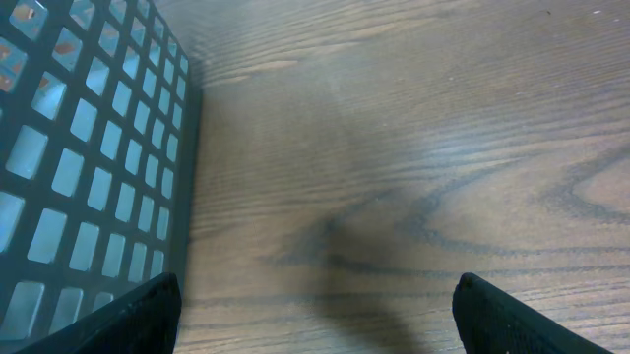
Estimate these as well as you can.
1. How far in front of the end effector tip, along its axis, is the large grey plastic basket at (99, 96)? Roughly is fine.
approximately 14cm
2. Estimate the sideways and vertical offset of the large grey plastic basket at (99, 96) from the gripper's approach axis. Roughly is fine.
14cm left, then 3cm up
